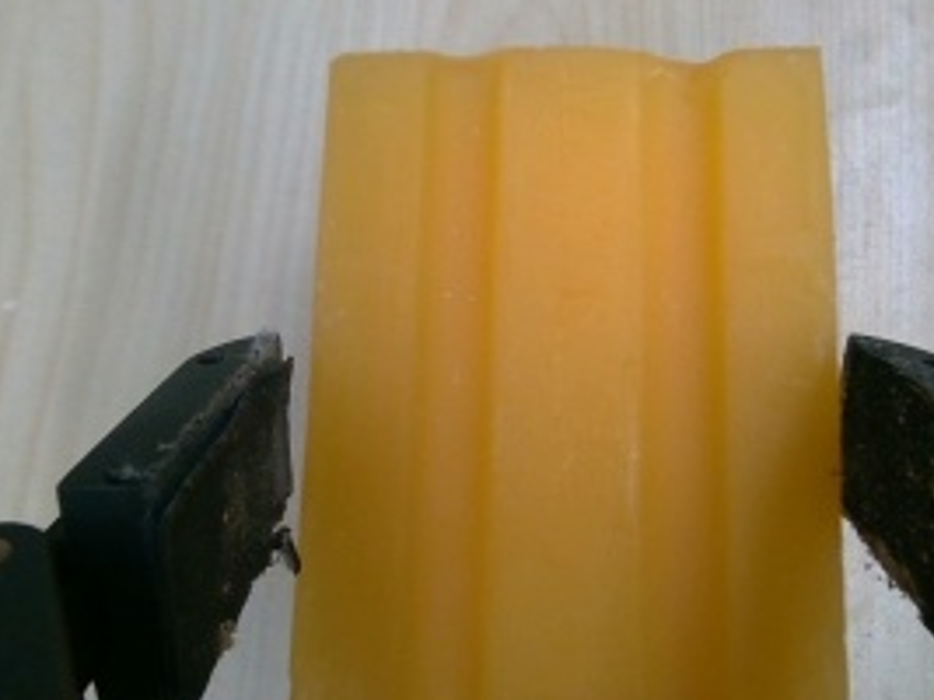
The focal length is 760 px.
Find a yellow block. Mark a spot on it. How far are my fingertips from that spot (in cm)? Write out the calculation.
Where the fingertips would meet: at (562, 376), depth ~ 11.2 cm
Yellow block: at (575, 404), depth ~ 10.2 cm
Forward = object depth - fingertip depth = 10.2 - 11.2 = -1.0 cm
Right of the fingertips ~ 0.1 cm
Down from the fingertips ~ 0.3 cm
Total distance = sqrt(forward**2 + right**2 + down**2) = sqrt((-1.0)**2 + 0.1**2 + 0.3**2) = 1.0 cm
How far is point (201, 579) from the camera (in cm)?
7.3
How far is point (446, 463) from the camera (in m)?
0.102
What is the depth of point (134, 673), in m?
0.069
